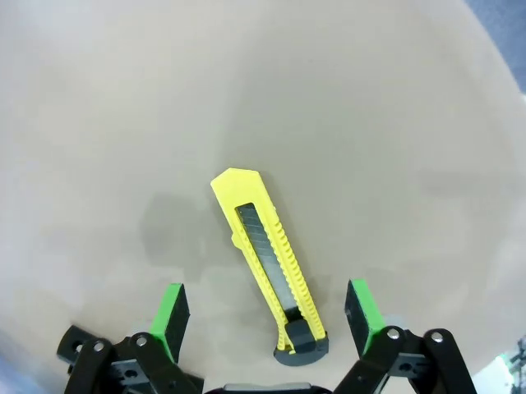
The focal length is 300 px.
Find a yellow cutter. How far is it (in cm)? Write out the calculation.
Location: (258, 233)
Endpoints: (252, 272), (294, 256)
Size in pixels = √((294 − 252)² + (272 − 256)²) = 45 px
True size ≈ 2.4 cm
Distance = focal length × true size / size in pixels = 300 × 2.4 / 45 = 16.0 cm
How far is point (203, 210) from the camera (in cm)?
15.0
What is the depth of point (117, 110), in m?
0.13
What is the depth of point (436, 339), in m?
0.08
